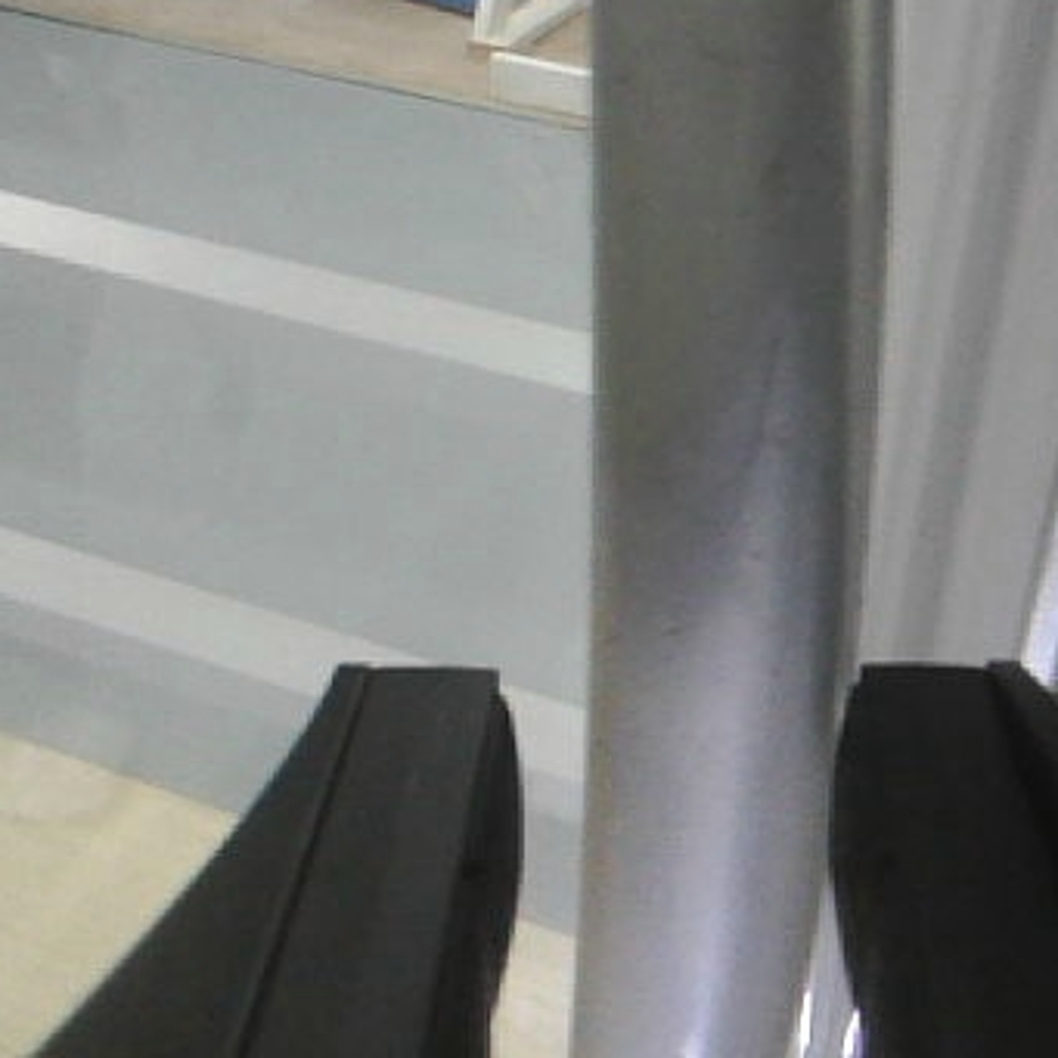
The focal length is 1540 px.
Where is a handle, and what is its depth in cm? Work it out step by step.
Position in the image: (702, 290)
Opposite edges: (597, 410), (866, 414)
Size in pixels = √((866 - 597)² + (414 - 410)²) = 269 px
Physical size ≈ 2.4 cm
Distance from the camera = focal length · physical size / size in pixels = 1540 · 2.4 / 269 = 13.7 cm
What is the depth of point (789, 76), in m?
0.13
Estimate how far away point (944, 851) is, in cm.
8.8
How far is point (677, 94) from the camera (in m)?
0.13
